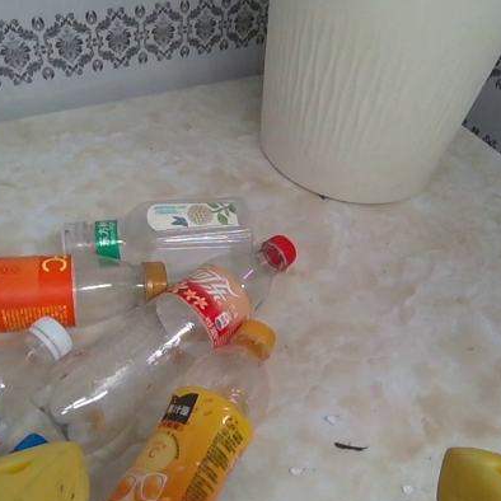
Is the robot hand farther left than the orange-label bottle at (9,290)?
Nope.
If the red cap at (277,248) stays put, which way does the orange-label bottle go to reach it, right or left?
right
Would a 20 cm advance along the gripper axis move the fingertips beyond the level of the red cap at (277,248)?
Nope.
